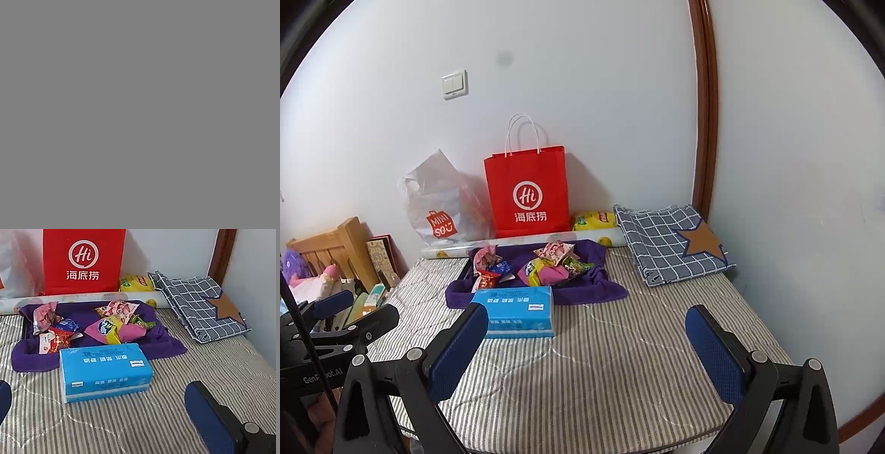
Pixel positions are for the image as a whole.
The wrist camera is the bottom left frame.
[request] Please estimate how far the spot at pixel (63, 360) lies from the red paper bag at pixel (84, 254).
[reply] 340 mm or so.
[request] need distance the paper roll at pixel (5, 306) to the blue tissue pack at pixel (104, 370)
[reply] ~354 mm
[request] Seen from the camera, which is farther off, the folded checked cloth at pixel (199, 302) or the paper roll at pixel (5, 306)?
[reply] The more distant is the folded checked cloth.
[request] Which of these is closer to the viewer: the spot at pixel (261, 248) or the blue tissue pack at pixel (104, 370)?
[reply] It's the blue tissue pack at pixel (104, 370).
[request] Could you check if the red paper bag at pixel (84, 254) is closer to the camera than 400 mm? Answer yes or no.
[reply] No
[request] What is the direct line distance between the folded checked cloth at pixel (199, 302) and the yellow packet at pixel (136, 284)?
[reply] Just about 224 mm.
[request] Compare the depth of the purple cloth at pixel (168, 346) and the yellow packet at pixel (136, 284). Which is farther?
[reply] the yellow packet
[request] Report the depth value at the spot at pixel (166, 233).
[reply] Somewhere near 703 mm.
